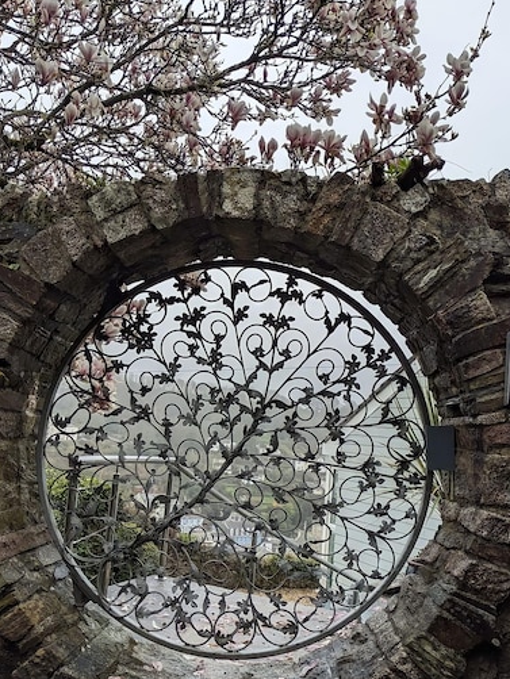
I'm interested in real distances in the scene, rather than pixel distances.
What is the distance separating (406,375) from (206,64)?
1.62 metres

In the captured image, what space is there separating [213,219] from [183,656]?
6.20ft

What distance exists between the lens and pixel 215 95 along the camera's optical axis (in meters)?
3.20

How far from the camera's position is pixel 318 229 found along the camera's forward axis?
2538mm

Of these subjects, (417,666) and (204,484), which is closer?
(417,666)

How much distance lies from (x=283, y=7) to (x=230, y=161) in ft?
2.59

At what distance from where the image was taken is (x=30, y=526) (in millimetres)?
2592

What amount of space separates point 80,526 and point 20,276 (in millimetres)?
1056

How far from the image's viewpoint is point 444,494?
2.71m

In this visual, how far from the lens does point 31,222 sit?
2662mm

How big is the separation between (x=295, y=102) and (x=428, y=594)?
214 centimetres

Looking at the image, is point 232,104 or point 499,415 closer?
point 499,415

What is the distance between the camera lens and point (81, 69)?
2939 mm

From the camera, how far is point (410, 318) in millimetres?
2763

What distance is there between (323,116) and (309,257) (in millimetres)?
914

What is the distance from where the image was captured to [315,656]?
108 inches

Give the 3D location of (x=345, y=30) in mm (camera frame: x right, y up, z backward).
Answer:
(384, 1310, -2924)

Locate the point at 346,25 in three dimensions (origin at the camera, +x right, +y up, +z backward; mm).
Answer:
(381, 1302, -2857)

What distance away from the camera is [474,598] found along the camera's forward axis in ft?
7.61

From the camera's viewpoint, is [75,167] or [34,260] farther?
[75,167]

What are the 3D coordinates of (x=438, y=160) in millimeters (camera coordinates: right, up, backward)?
(699, 680, -2600)
